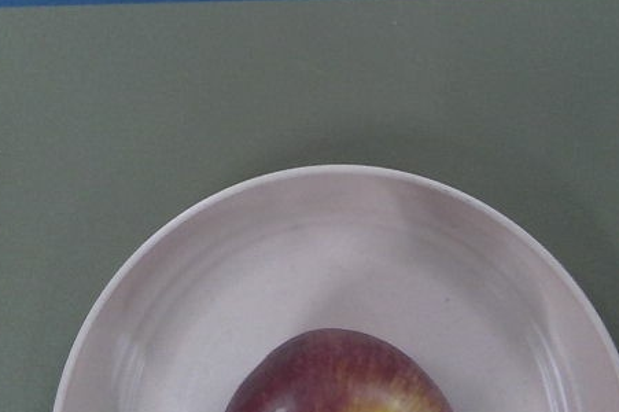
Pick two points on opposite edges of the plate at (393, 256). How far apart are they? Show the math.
Actual size ≈ 17.6 cm
Opposite edges: (85, 320), (600, 320)
Apparent size = 600 − 85 = 515 px
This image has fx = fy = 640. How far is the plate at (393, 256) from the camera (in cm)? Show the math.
Depth = focal length × actual size / apparent size = 640 × 17.6 / 515 = 21.9 cm
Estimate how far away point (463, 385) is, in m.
0.234
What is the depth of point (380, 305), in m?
0.240
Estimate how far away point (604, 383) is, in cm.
21.6
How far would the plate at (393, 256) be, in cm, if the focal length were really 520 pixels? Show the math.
Depth = focal length × actual size / apparent size = 520 × 17.6 / 515 = 17.8 cm
